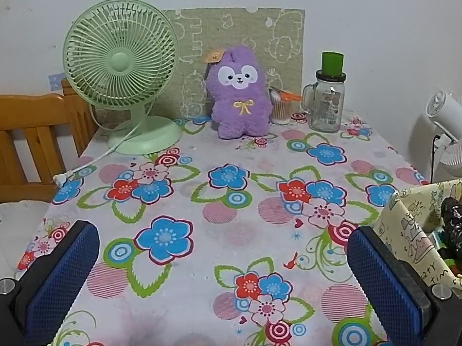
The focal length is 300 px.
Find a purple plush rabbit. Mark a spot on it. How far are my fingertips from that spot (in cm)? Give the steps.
Where the fingertips would meet: at (220, 216), depth ≈ 13.1 cm
Purple plush rabbit: at (238, 100), depth ≈ 66.6 cm
Ahead = object depth - fingertip depth = 66.6 - 13.1 = 53.5 cm
Right of the fingertips ≈ 3.8 cm
Down from the fingertips ≈ -11.9 cm
Straight-line distance = sqrt(ahead^2 + right^2 + down^2) = sqrt(53.5^2 + 3.8^2 + (-11.9)^2) = 54.9 cm
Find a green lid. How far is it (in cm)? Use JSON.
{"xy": [332, 63], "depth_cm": 63.9}
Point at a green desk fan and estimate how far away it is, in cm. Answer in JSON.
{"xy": [125, 71], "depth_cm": 50.8}
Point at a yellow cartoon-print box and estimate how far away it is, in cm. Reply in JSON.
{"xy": [412, 231], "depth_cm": 26.6}
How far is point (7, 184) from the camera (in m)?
0.802
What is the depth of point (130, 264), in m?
0.362
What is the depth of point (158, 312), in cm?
29.7
